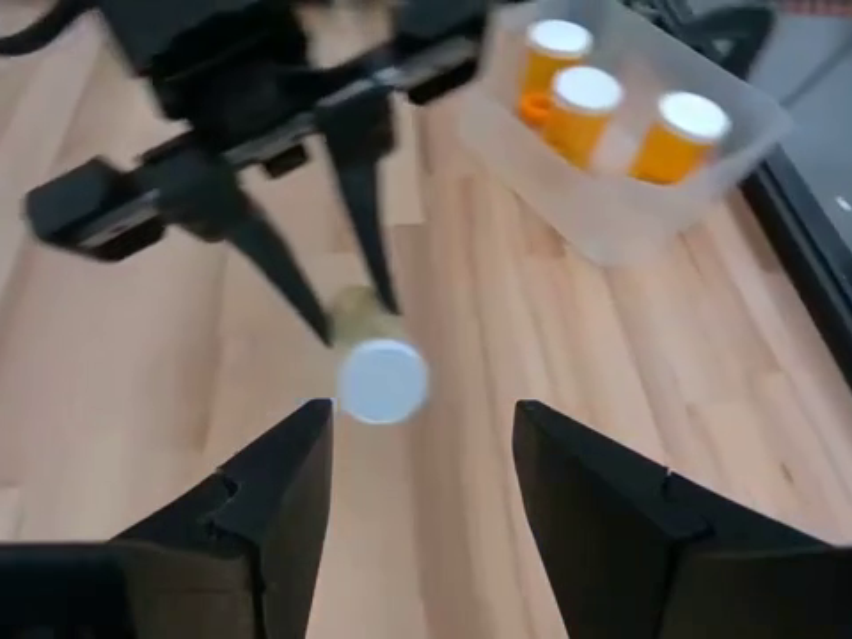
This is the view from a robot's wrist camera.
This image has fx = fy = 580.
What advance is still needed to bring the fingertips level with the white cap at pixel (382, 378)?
Approx. 5.8 centimeters.
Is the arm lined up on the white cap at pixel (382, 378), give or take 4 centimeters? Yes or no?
Yes.
